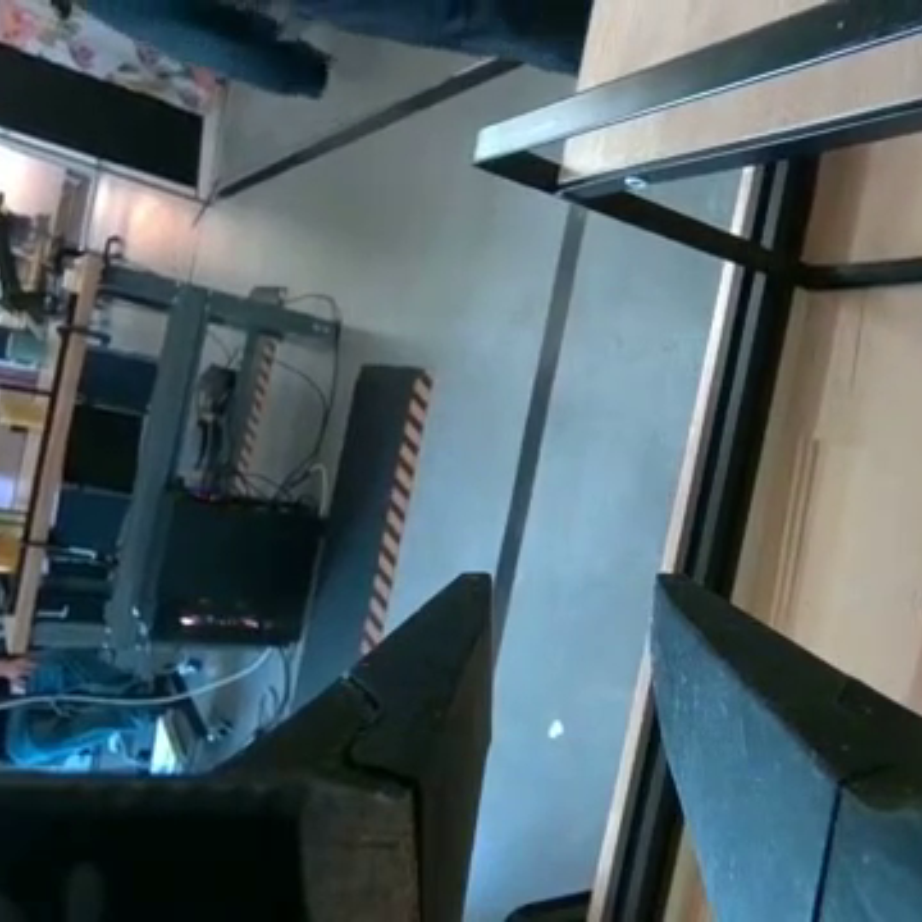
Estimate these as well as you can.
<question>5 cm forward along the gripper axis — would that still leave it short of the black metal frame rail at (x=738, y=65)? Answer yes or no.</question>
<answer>yes</answer>
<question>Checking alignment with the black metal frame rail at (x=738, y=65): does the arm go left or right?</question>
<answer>The black metal frame rail at (x=738, y=65)? right.</answer>
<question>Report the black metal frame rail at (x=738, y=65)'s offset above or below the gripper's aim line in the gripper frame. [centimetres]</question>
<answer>Around 7.6 cm up, I think.</answer>
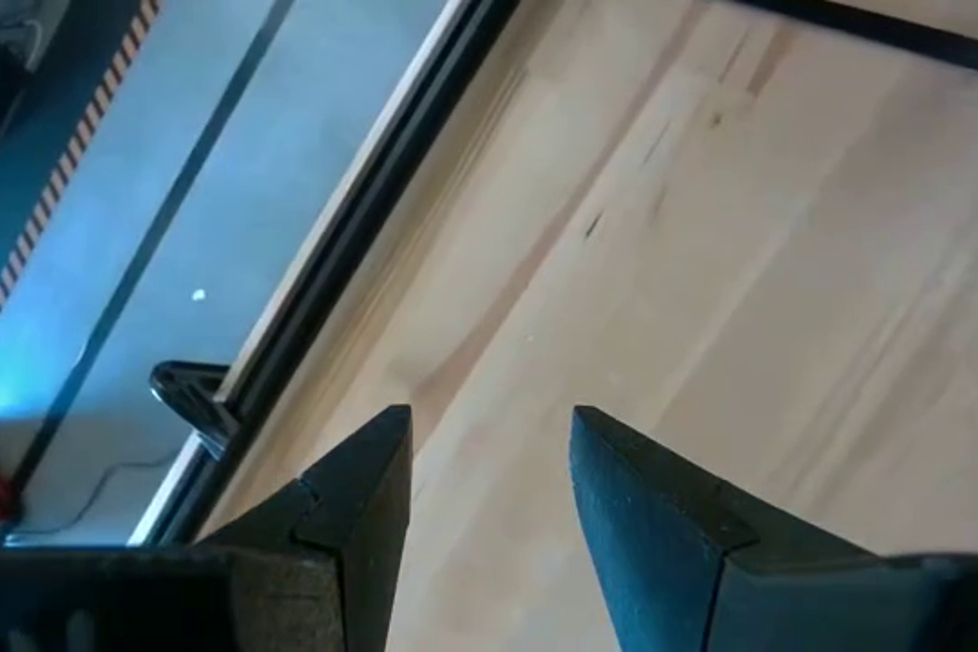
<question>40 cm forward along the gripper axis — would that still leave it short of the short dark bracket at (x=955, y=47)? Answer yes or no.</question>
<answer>no</answer>
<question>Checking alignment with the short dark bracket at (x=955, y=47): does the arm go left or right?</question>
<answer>The short dark bracket at (x=955, y=47)? right.</answer>
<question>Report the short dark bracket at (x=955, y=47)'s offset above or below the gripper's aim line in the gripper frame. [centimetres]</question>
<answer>Around 8.3 cm up, I think.</answer>
